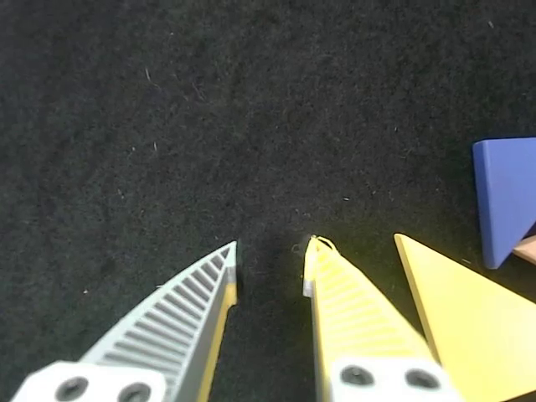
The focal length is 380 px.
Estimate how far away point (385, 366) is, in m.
0.07
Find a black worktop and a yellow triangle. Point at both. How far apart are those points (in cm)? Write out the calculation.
Black worktop: at (168, 126), depth ≈ 14.4 cm
Yellow triangle: at (469, 318), depth ≈ 13.6 cm
Difference in the image plane ≈ 13.0 cm
Depth difference = 14.4 - 13.6 = 0.8 cm
Straight-line distance = sqrt(difference in the image plane^2 + depth difference^2) = sqrt(13.0^2 + 0.8^2) = 13.0 cm
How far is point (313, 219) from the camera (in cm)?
14.5
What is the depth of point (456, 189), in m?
0.15
